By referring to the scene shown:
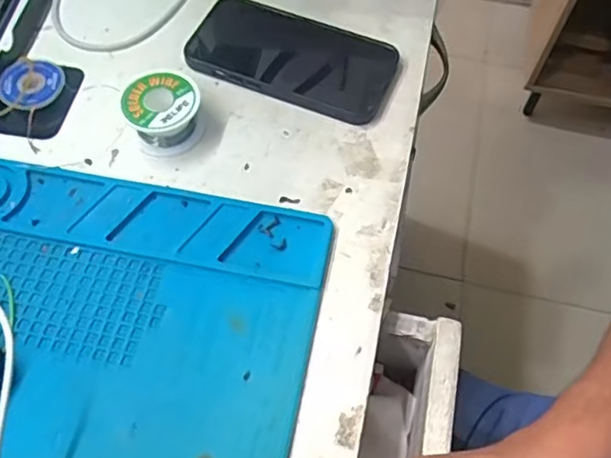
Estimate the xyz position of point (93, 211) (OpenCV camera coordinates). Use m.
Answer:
(-0.136, -0.011, 0.378)

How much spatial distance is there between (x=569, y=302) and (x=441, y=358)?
2.942ft

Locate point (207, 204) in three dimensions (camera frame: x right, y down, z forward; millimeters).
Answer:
(-63, -16, 381)

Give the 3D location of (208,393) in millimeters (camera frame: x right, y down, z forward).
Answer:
(-53, 89, 324)

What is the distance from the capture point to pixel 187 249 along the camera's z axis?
363mm

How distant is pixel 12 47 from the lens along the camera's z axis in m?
0.43

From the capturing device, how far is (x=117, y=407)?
0.32 meters

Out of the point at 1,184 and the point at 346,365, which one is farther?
the point at 1,184

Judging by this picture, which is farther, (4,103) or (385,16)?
(385,16)

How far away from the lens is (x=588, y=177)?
131.4 centimetres

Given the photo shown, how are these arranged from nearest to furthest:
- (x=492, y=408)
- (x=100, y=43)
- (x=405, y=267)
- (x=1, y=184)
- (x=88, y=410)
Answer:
(x=88, y=410) < (x=1, y=184) < (x=100, y=43) < (x=492, y=408) < (x=405, y=267)

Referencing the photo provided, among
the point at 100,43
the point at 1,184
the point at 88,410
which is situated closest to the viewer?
the point at 88,410

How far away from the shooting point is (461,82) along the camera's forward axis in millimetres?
1415

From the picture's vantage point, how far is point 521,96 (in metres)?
1.40

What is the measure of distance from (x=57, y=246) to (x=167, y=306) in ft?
0.27

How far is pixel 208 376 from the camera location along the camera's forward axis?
32.8 centimetres

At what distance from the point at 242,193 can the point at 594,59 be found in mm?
1104

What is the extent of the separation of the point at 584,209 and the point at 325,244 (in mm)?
1117

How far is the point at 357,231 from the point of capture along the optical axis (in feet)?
1.23

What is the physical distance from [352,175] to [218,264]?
0.11 meters

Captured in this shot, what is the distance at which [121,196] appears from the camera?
38.1 cm

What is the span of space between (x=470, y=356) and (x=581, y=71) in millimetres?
657

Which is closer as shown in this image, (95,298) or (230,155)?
(95,298)
